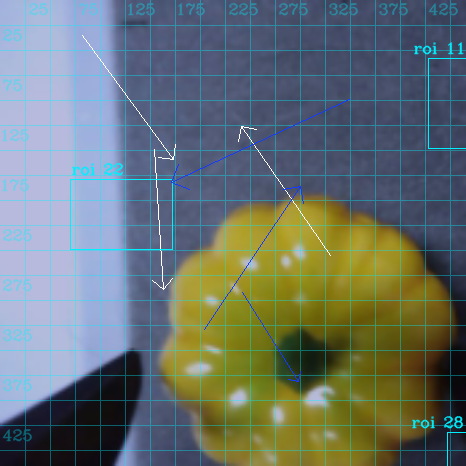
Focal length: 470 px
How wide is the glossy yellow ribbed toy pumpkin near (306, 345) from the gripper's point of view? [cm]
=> 7.2
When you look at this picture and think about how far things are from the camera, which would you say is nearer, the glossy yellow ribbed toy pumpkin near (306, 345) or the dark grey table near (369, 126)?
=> glossy yellow ribbed toy pumpkin
